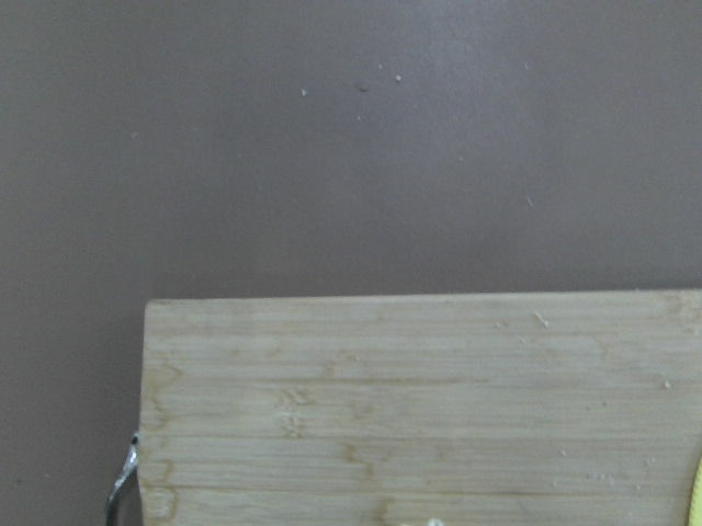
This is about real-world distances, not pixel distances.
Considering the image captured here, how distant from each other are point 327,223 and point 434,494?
5.38 inches

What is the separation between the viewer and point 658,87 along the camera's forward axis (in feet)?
0.826

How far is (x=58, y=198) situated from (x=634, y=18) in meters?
0.316

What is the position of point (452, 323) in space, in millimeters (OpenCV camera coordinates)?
(46, 29, 233)

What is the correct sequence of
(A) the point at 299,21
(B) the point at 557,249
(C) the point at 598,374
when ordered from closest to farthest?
(C) the point at 598,374
(B) the point at 557,249
(A) the point at 299,21

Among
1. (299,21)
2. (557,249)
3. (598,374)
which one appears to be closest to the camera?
(598,374)

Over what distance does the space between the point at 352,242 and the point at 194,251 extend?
0.081 m

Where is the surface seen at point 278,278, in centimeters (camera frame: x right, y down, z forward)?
(-3.7, 0.9, 25.4)

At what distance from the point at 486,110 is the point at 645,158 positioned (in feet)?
0.263

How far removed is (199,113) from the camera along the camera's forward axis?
0.889ft

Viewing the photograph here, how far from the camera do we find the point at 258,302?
246 mm

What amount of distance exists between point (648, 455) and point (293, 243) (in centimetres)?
18.7

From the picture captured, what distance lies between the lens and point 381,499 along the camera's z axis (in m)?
0.229

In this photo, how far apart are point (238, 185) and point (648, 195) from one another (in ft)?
0.666

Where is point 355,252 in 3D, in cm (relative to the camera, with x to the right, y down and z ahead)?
(0.2, -0.4, 25.3)

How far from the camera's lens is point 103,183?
270 millimetres

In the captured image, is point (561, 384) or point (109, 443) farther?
point (109, 443)

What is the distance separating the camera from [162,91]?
27.5cm

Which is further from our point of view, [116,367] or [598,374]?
[116,367]

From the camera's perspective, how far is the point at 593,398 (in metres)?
0.223

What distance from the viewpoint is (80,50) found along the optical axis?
283mm

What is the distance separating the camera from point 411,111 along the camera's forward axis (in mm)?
261
